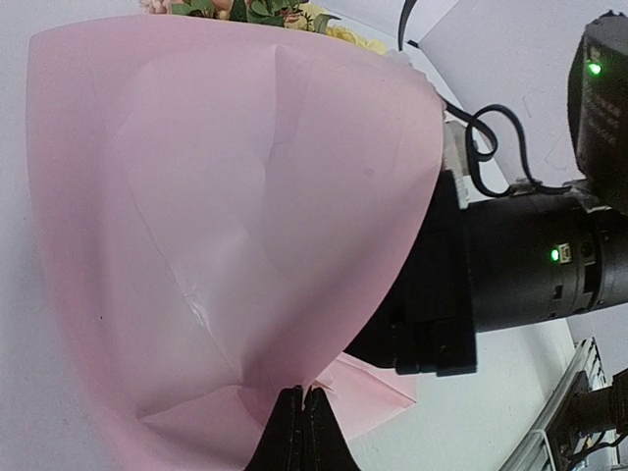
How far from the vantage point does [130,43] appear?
0.494 ft

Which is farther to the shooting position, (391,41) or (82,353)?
(391,41)

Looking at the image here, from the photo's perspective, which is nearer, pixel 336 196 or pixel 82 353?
pixel 336 196

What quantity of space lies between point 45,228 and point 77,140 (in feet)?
0.181

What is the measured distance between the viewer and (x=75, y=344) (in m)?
0.141

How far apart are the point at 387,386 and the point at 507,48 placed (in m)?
0.668

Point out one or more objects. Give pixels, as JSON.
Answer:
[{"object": "paper", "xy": [226, 216]}]

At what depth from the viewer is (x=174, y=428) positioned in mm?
145

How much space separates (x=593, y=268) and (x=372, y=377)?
172 millimetres

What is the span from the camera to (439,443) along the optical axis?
0.220 meters

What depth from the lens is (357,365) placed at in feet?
0.720

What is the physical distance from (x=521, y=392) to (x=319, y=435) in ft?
1.221

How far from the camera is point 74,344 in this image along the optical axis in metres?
0.140

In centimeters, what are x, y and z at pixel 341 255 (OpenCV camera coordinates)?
(1.3, 0.9, 11.9)

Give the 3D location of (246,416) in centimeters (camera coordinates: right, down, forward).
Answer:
(-3.2, 10.3, 16.2)

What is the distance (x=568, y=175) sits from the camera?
0.465 meters

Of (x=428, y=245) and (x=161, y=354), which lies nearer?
(x=428, y=245)

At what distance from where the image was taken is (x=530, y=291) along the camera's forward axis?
0.095 metres
